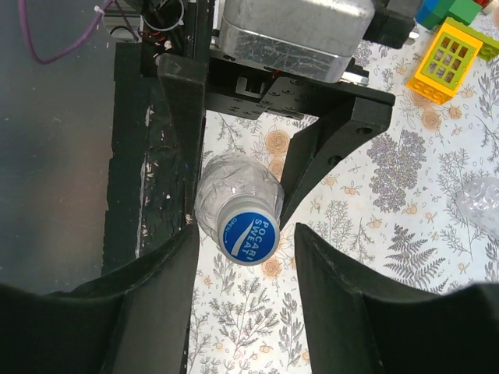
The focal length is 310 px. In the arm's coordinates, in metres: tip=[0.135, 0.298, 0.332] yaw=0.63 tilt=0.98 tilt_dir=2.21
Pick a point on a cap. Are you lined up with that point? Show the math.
Cap: at (248, 227)
Spot straight below the gripper: (246, 229)
Error right in the picture ≈ 0.001 m
Error up in the picture ≈ 0.001 m
Picture right, in the arm's axes = (cos(yaw), sin(yaw)) = (cos(0.63), sin(0.63)) = (0.808, 0.589)
Picture up, in the arm's axes = (-sin(yaw), cos(yaw)) = (-0.589, 0.808)
Move = error right * picture right + error up * picture up = 0.001 * (0.808, 0.589) + 0.001 * (-0.589, 0.808) = (0.000, 0.001) m
New position = tip + move = (0.135, 0.298) + (0.000, 0.001) = (0.135, 0.299) m
Distance to move = sqrt(0.000^2 + 0.001^2) = 0.001 m
Lined up (within 0.02 m)? 0.001 < 0.02, so yes
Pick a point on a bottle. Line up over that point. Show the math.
Bottle: at (239, 198)
Spot straight below the gripper: (246, 229)
Error right in the picture ≈ -0.005 m
Error up in the picture ≈ 0.016 m
Picture right, in the arm's axes = (cos(yaw), sin(yaw)) = (cos(0.63), sin(0.63)) = (0.808, 0.589)
Picture up, in the arm's axes = (-sin(yaw), cos(yaw)) = (-0.589, 0.808)
Move = error right * picture right + error up * picture up = -0.005 * (0.808, 0.589) + 0.016 * (-0.589, 0.808) = (-0.013, 0.010) m
New position = tip + move = (0.135, 0.298) + (-0.013, 0.010) = (0.122, 0.308) m
Distance to move = sqrt((-0.013)^2 + 0.010^2) = 0.016 m
Lined up before moving (within 0.02 m)? 0.016 < 0.02, so yes
